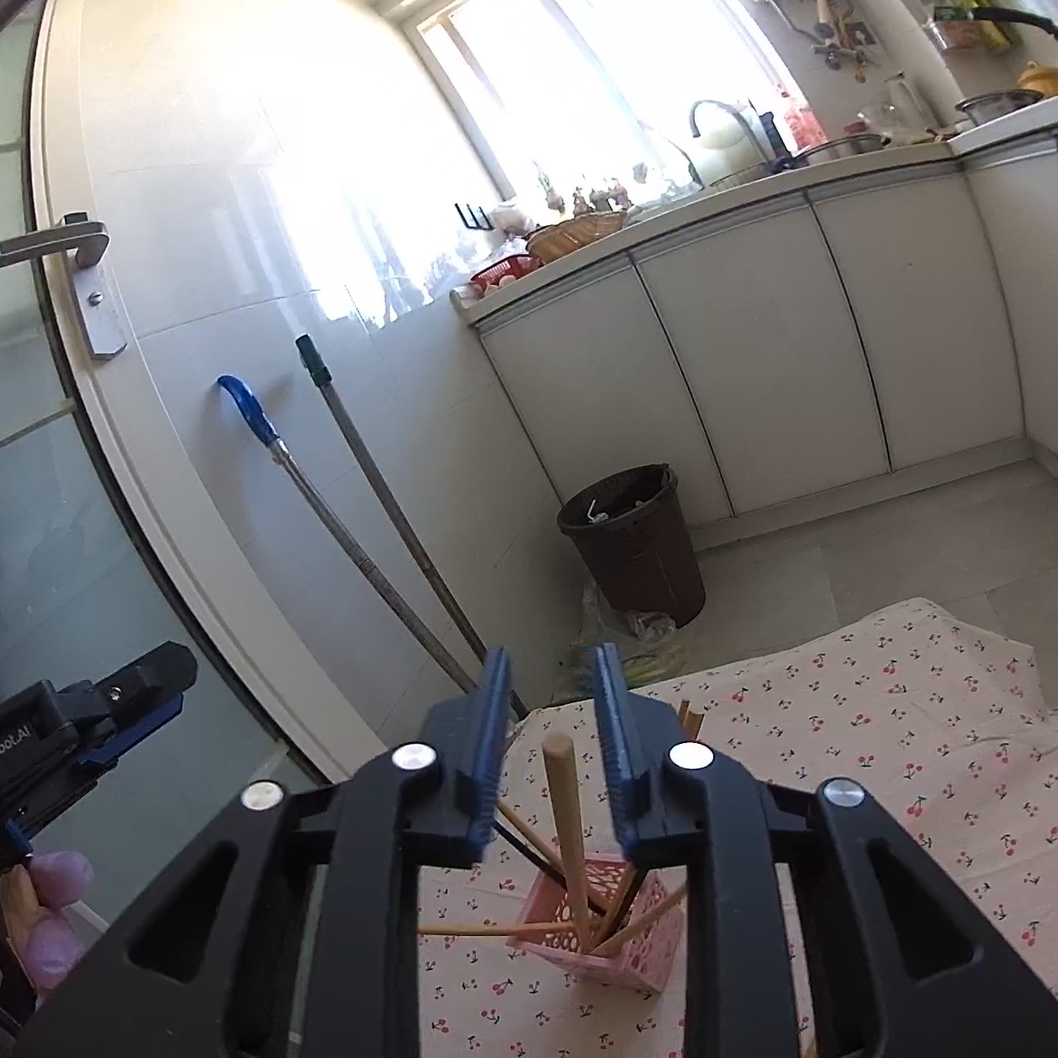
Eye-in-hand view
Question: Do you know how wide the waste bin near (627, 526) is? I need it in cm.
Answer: 21.4 cm

